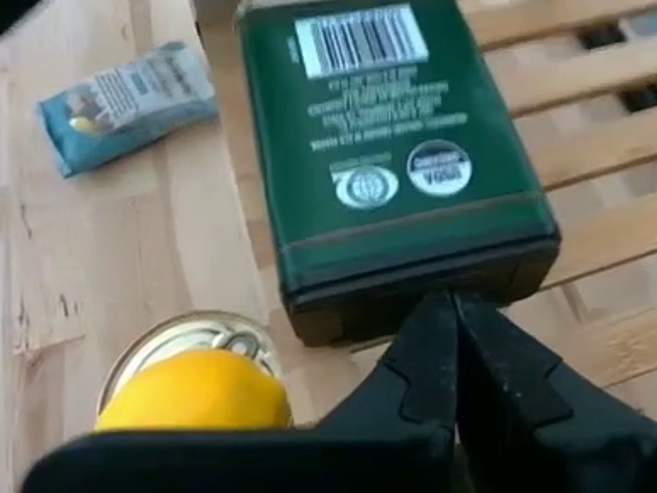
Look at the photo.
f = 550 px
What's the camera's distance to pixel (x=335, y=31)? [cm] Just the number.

13.1

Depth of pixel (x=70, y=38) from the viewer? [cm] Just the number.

43.7

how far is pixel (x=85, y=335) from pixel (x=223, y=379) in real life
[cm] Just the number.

14.4

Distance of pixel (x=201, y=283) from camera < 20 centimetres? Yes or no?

No.

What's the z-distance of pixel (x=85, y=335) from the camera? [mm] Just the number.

324

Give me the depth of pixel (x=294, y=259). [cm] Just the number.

11.0

